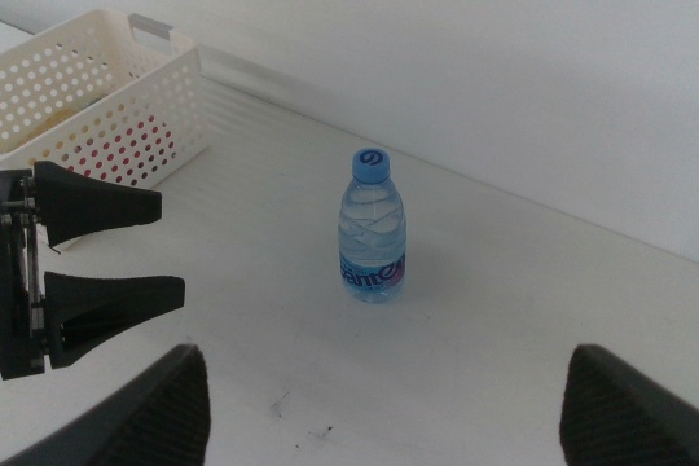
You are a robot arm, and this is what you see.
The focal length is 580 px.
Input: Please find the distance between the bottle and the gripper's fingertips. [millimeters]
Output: 393
